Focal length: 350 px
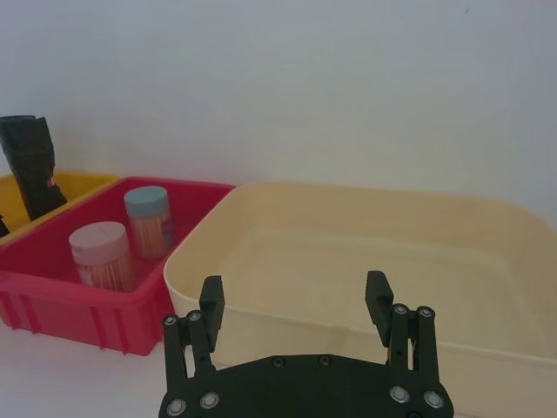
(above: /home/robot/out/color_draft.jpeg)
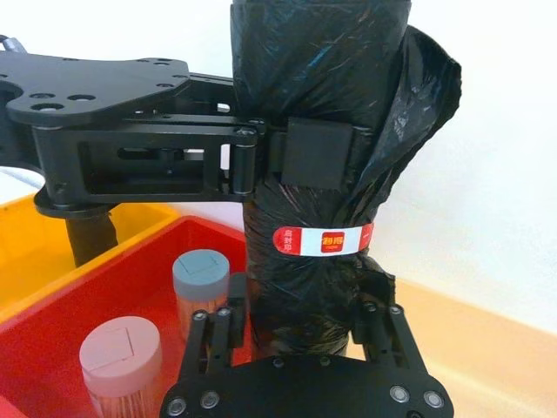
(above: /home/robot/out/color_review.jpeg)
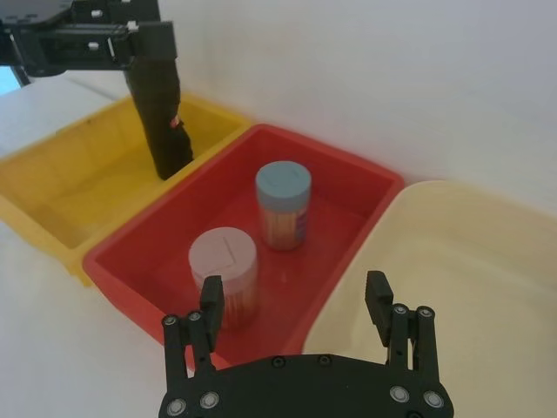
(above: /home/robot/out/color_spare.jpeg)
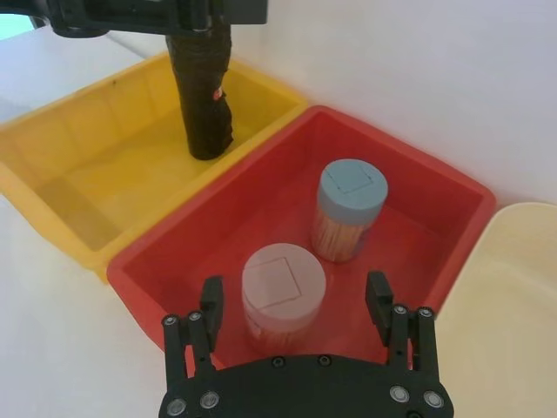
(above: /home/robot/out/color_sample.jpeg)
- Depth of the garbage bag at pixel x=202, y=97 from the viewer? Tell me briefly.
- Estimated at 0.309 metres.
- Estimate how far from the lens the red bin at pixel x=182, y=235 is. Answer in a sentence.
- It's about 0.250 metres away.
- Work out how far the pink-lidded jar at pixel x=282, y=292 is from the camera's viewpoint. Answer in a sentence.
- The pink-lidded jar at pixel x=282, y=292 sits about 0.196 metres away.
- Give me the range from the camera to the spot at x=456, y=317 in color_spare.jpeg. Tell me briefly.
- Roughly 0.307 metres from the viewpoint.
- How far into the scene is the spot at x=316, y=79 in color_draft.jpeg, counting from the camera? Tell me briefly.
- Somewhere near 0.409 metres.
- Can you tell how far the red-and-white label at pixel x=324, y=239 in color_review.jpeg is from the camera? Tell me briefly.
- 0.121 metres.
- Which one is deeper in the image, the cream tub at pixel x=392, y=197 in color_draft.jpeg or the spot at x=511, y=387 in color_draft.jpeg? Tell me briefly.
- Probably the cream tub at pixel x=392, y=197 in color_draft.jpeg.
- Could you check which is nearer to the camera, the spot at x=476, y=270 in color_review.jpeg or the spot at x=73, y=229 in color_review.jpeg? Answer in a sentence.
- The closer one is the spot at x=476, y=270 in color_review.jpeg.
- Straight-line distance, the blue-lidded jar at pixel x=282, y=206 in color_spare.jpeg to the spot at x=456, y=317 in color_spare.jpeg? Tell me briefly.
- Close to 0.187 metres.
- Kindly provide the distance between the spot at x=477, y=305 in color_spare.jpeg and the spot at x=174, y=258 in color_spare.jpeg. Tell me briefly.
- About 0.291 metres, straight-line.
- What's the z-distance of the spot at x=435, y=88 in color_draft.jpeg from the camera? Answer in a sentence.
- It's 0.387 metres away.
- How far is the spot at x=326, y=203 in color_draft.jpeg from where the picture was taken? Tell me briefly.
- Close to 0.459 metres.
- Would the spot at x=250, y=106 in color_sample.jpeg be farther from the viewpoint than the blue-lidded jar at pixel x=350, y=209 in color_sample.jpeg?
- yep
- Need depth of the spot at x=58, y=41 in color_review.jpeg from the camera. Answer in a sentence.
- It's roughly 0.422 metres from the lens.
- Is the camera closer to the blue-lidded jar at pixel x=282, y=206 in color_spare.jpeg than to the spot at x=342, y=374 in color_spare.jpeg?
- nope
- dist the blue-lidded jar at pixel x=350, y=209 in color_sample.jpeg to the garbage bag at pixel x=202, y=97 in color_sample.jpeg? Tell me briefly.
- Around 0.170 metres.
